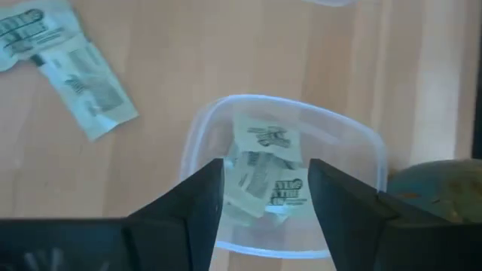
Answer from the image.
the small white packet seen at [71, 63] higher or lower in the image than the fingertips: higher
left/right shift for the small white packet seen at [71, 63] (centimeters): 11.8 to the left
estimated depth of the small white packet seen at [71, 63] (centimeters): 15.4
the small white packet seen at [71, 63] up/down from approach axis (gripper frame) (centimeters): 4.4 up
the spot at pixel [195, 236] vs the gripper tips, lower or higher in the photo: lower
